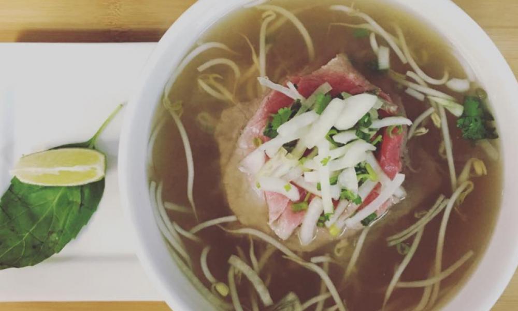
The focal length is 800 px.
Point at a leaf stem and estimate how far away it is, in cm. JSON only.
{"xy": [103, 127], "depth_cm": 40.8}
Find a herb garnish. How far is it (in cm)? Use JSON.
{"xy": [475, 121], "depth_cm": 39.4}
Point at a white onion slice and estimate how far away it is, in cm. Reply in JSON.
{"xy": [377, 201], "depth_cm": 38.0}
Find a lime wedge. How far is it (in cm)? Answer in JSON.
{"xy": [61, 167], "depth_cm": 39.7}
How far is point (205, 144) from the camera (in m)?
0.404
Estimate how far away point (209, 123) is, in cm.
40.5
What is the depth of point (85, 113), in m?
0.411
